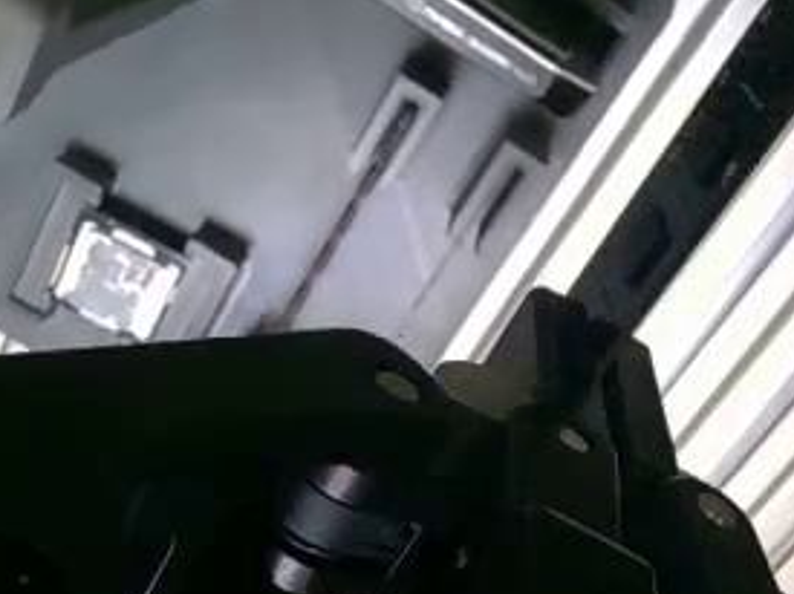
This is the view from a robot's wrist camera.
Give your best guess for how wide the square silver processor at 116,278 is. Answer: 3.6 cm
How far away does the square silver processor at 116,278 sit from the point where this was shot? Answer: 36.3 cm
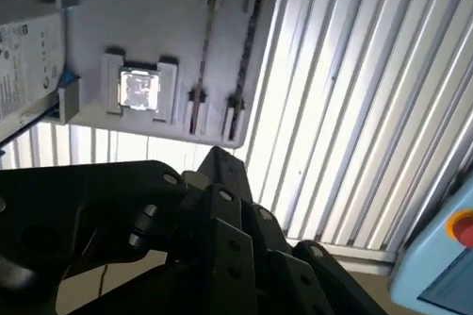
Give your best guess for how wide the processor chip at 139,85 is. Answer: 3.4 cm
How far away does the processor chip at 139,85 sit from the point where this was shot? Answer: 32.7 cm
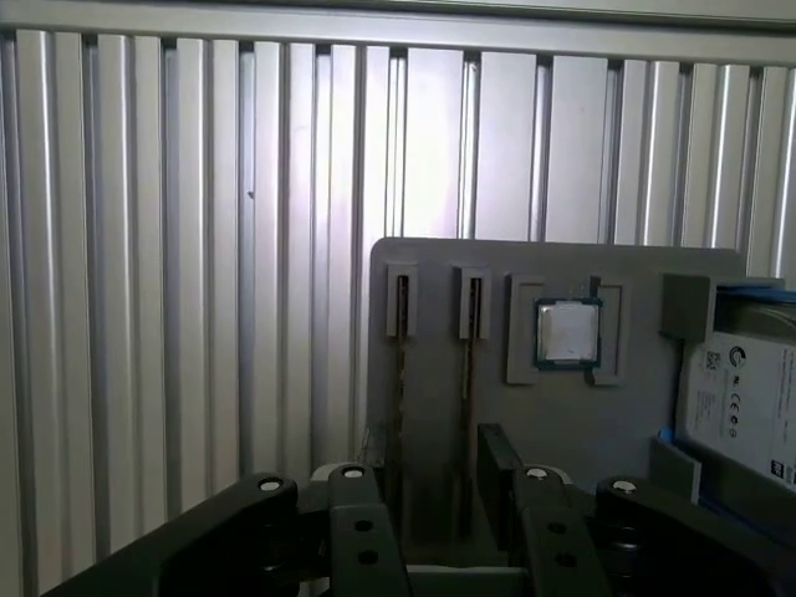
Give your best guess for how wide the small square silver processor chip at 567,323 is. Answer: 3.3 cm
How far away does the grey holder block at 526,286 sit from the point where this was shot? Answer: 25.7 cm
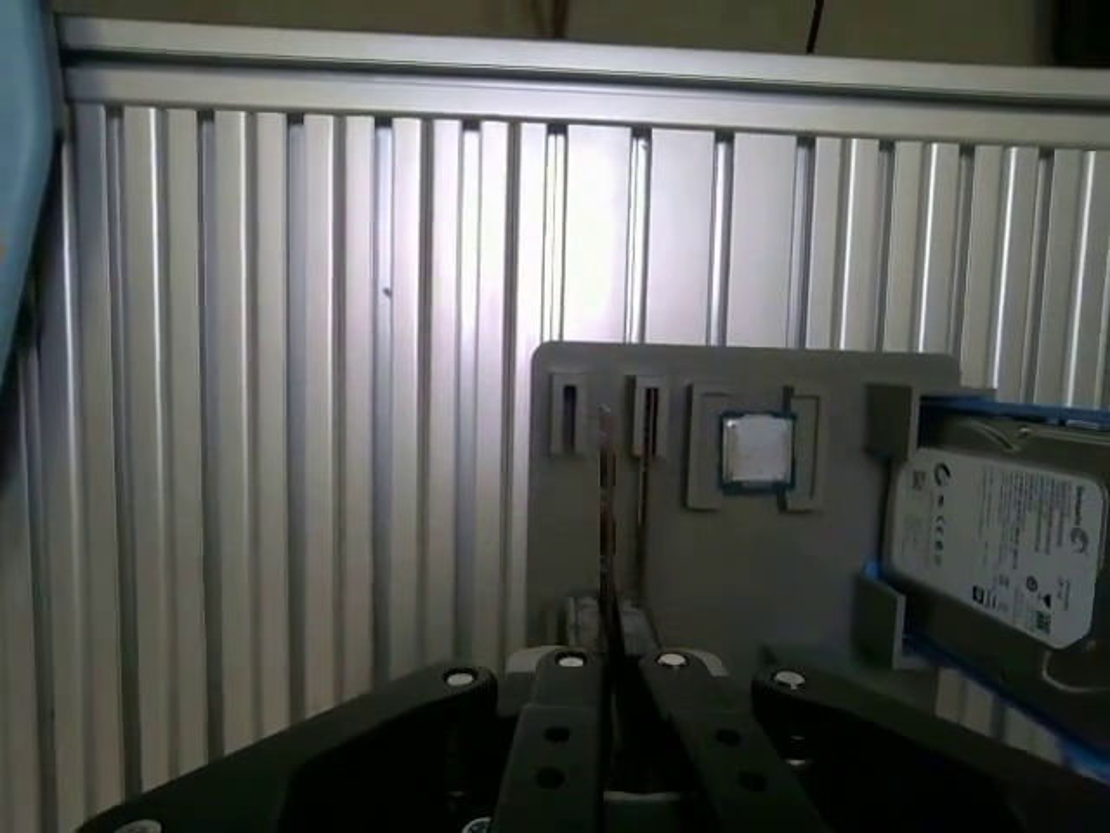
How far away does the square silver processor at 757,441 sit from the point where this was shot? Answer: 31.2 cm
